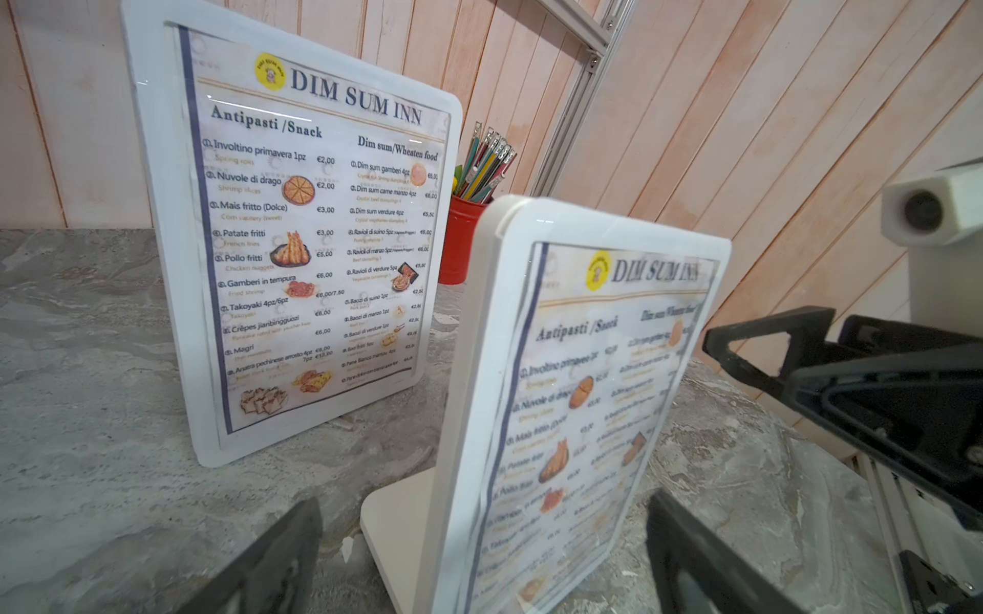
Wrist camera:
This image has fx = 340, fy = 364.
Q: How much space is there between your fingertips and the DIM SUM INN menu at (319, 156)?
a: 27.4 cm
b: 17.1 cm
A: b
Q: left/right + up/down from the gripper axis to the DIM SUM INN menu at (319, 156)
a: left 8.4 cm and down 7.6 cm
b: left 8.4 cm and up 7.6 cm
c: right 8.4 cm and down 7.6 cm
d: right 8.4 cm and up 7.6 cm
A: b
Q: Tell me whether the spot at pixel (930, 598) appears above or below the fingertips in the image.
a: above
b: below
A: b
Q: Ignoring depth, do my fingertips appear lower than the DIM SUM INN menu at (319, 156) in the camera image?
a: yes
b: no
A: a
